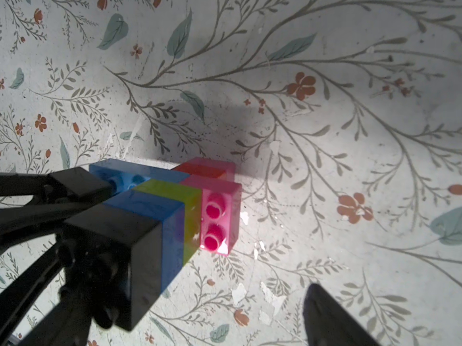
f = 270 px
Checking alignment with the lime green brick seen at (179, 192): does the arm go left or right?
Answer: left
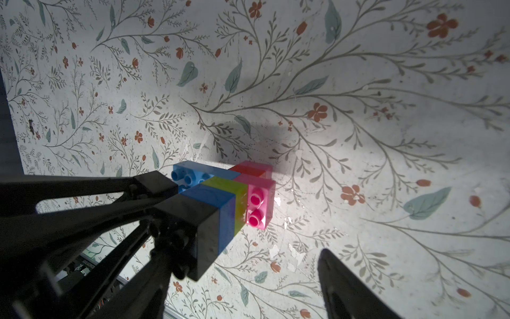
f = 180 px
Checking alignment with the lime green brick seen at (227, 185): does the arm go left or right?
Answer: left
